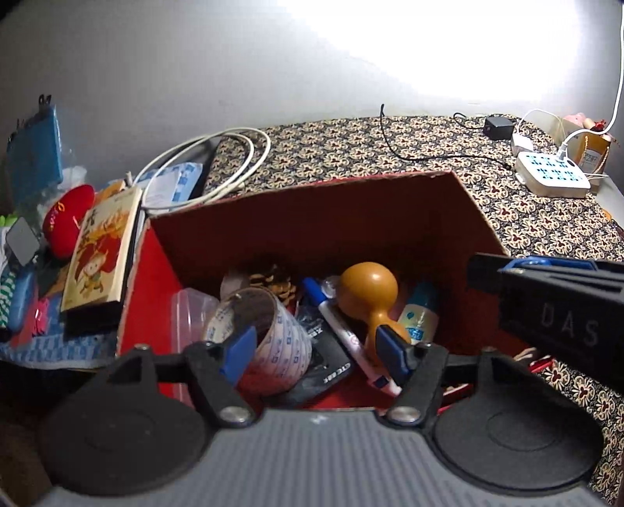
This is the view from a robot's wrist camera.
Weighing the spot at [497, 165] against the spot at [197, 118] for camera distance, the nearer is the spot at [497, 165].
From the lens, the spot at [178, 124] is about 52 centimetres away.
The camera sees the spot at [386, 13] at a depth of 38 centimetres.
